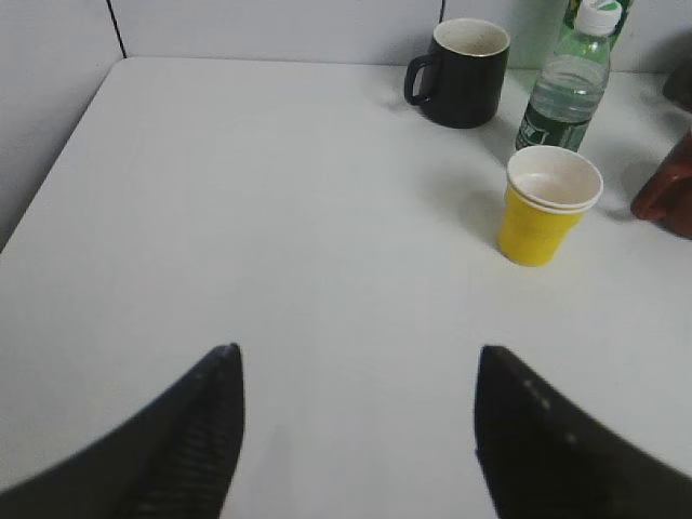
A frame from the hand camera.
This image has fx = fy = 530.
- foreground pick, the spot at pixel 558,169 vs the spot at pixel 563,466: The spot at pixel 563,466
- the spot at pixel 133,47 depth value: 66.8 cm
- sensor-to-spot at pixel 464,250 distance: 46.7 cm
